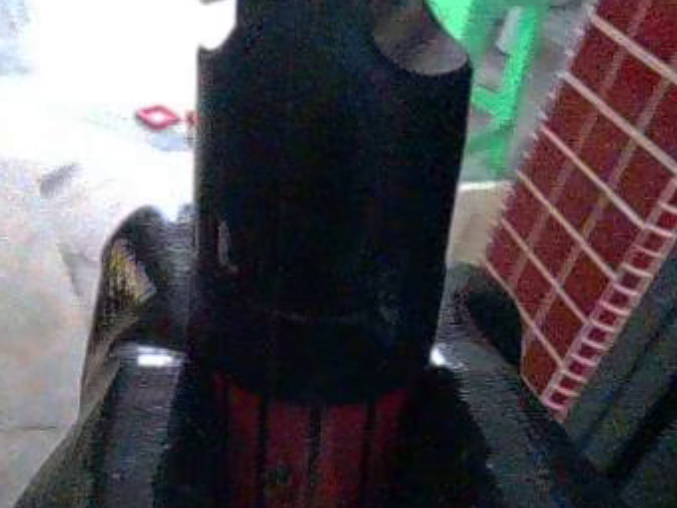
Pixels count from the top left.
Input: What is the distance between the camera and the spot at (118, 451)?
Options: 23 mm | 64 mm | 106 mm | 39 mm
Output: 64 mm
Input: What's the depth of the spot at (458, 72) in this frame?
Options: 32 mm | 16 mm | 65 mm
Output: 65 mm
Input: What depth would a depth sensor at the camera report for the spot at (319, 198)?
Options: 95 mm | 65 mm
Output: 65 mm
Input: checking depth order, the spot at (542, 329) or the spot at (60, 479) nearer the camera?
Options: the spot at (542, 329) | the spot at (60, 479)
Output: the spot at (60, 479)
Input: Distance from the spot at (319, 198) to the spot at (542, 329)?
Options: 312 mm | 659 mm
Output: 659 mm
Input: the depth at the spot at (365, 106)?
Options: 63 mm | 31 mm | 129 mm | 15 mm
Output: 63 mm
